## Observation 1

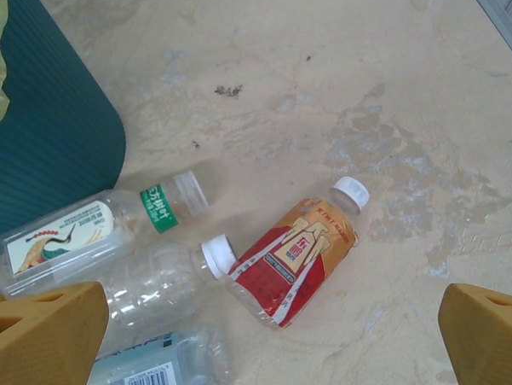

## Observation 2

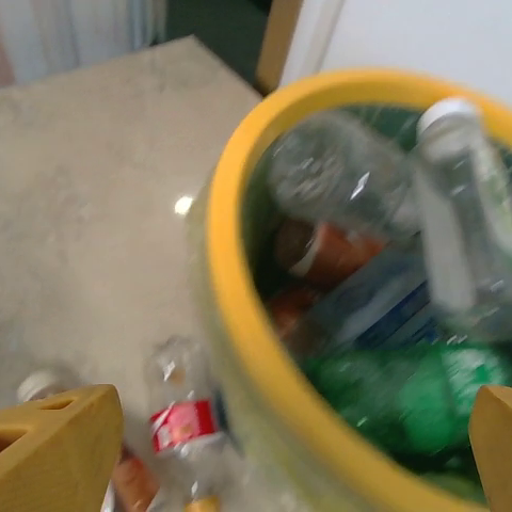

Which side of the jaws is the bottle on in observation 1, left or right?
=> Left.
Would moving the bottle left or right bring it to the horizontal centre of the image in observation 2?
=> Left.
